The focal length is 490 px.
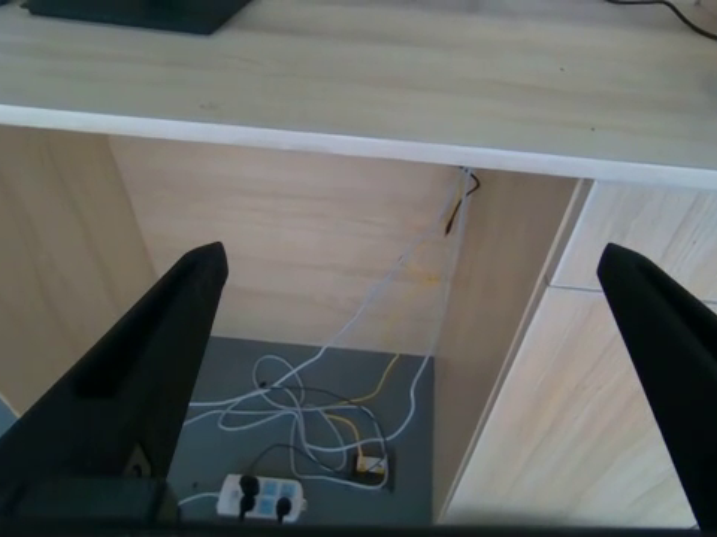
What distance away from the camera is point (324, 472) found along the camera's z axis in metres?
1.130

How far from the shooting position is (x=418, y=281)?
115.8 cm

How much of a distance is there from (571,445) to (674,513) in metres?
0.336

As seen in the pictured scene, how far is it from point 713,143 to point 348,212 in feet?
2.319

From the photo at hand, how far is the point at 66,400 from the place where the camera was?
78mm

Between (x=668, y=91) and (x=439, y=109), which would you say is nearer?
(x=439, y=109)

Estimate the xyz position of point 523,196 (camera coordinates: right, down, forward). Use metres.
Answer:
(0.200, -0.087, 0.581)

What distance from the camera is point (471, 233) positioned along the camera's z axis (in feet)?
3.030

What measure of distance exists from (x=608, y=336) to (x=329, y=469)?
2.630 feet

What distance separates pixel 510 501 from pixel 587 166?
0.693 metres

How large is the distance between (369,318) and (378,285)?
0.124 m

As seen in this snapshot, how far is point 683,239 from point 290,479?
0.973 m

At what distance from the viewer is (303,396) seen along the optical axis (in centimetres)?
125.6

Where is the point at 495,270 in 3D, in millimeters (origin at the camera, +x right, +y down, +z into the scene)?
(196, 4, 688)

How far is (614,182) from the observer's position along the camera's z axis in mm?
394

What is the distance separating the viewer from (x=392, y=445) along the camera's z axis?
3.829 feet

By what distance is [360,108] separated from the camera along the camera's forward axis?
42.9 cm

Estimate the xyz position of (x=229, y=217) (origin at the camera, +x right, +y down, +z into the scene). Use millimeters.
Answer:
(-276, -110, 1075)

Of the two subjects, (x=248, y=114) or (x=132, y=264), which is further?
(x=132, y=264)

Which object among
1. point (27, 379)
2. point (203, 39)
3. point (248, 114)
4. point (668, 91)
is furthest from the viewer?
point (27, 379)

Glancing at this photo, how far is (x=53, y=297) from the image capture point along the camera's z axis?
88.9 centimetres

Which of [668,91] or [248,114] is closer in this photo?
[248,114]

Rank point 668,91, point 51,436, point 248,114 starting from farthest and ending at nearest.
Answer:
point 668,91 > point 248,114 > point 51,436
